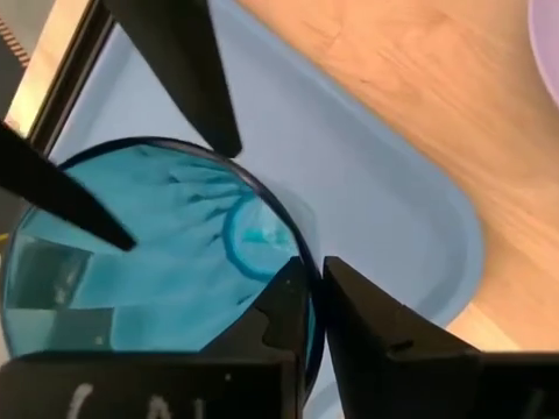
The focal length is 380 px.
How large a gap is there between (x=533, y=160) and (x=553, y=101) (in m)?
0.038

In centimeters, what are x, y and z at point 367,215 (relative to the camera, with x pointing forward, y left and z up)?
(29.9, -7.0, -0.5)

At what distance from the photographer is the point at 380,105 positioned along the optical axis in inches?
11.70

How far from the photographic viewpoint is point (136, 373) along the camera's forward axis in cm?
3.5

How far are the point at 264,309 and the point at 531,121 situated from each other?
0.827 ft

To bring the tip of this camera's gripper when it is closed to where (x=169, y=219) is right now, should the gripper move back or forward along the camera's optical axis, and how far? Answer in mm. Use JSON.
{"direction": "forward", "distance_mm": 43}

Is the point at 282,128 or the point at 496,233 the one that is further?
the point at 282,128

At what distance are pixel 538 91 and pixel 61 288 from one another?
0.289 meters

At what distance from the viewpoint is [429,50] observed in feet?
0.915

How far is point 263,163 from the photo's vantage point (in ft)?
1.154

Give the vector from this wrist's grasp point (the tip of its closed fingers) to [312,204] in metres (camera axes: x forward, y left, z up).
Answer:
(0.215, -0.017, 0.025)

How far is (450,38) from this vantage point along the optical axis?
27.1 centimetres

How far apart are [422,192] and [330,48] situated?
147mm

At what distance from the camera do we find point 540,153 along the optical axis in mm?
241

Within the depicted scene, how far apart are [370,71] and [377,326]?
0.276 m

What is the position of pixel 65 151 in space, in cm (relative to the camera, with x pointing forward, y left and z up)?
(49.0, 27.7, 7.5)

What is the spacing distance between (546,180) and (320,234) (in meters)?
0.164

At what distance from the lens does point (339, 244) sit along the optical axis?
31.1 cm

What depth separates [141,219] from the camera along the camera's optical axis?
0.144 m

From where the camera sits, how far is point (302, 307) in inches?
2.92

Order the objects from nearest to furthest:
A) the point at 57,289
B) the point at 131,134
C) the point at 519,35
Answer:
the point at 57,289, the point at 519,35, the point at 131,134

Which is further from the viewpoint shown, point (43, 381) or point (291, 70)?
point (291, 70)

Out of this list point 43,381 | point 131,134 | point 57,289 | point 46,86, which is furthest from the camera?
point 46,86

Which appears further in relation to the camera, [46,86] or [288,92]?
[46,86]

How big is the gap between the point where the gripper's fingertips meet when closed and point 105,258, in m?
0.086

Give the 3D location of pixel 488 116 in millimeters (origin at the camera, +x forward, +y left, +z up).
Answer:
(257, -144, 64)

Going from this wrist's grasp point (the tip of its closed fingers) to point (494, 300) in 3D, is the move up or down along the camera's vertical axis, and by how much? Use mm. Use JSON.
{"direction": "down", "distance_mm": 42}
